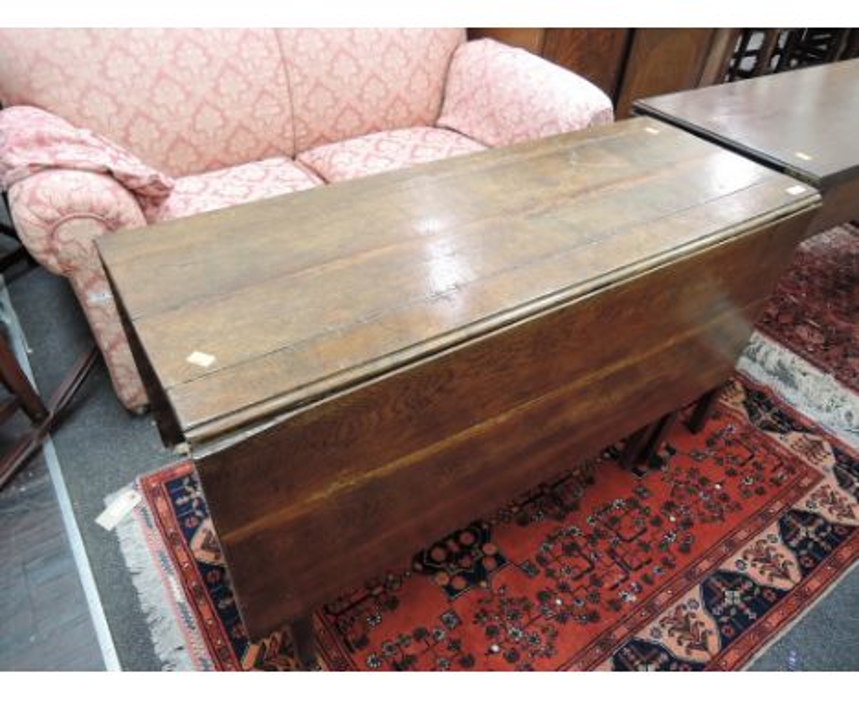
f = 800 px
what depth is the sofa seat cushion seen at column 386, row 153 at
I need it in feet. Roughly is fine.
7

